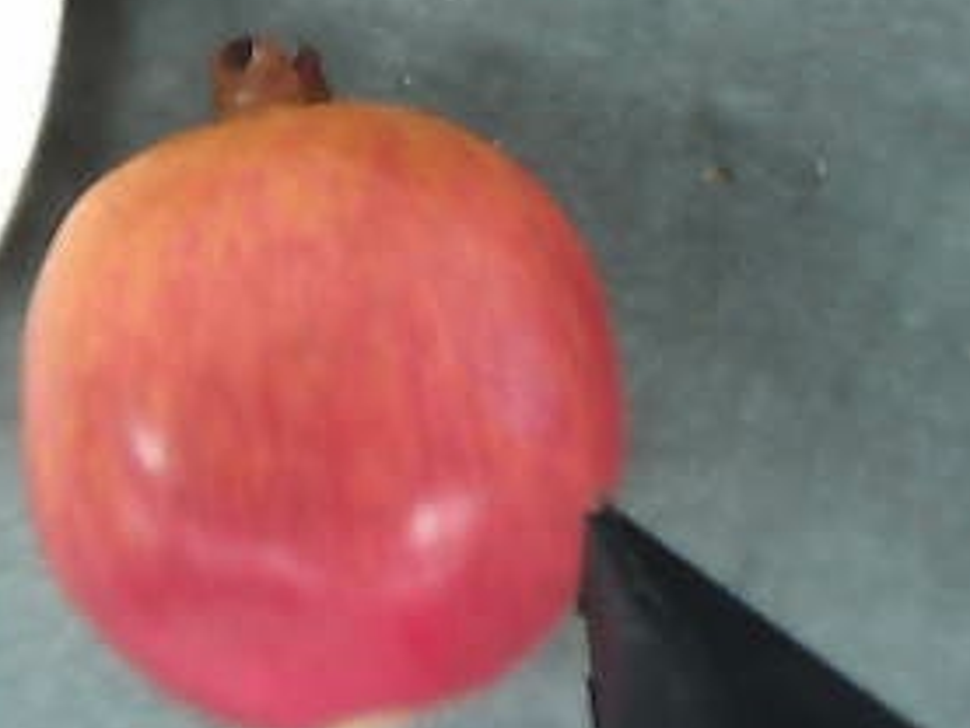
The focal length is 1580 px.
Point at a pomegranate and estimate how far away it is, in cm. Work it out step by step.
Pixel: (323, 372)
Edges: (172, 691), (463, 132)
Size in the image = sqrt((463 - 172)^2 + (691 - 132)^2) = 630 px
True size: about 7.3 cm
Distance = focal length * true size / size in the image = 1580 * 7.3 / 630 = 18.3 cm
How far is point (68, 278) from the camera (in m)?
0.18
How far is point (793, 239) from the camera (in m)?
0.23
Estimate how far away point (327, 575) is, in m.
0.17
